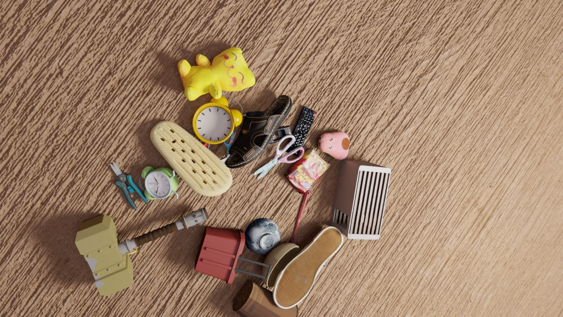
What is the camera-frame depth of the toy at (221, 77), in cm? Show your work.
Edges: (184, 92), (253, 74)
True size parallel to the image plane ≈ 19.3 cm
Apparent size = √((253 − 184)² + (92 − 74)²) = 71 px
Focal length ≈ 400 px
Depth = focal length × true size ÷ apparent size = 400 × 19.3 ÷ 71 = 108.7 cm
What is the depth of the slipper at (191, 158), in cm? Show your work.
Edges: (154, 125), (225, 192)
True size parallel to the image plane ≈ 26.7 cm
Apparent size = √((225 − 154)² + (192 − 125)²) = 98 px
Depth = focal length × true size ÷ apparent size = 400 × 26.7 ÷ 98 = 109.0 cm
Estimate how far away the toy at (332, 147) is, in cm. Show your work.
Edges: (318, 145), (349, 145)
True size parallel to the image plane ≈ 9.8 cm
Apparent size = 349 − 318 = 31 px
Depth = focal length × true size ÷ apparent size = 400 × 9.8 ÷ 31 = 126.5 cm
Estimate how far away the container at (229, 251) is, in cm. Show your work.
Edges: (195, 265), (271, 265)
True size parallel to the image plane ≈ 22.2 cm
Apparent size = 271 − 195 = 76 px
Depth = focal length × true size ÷ apparent size = 400 × 22.2 ÷ 76 = 116.8 cm
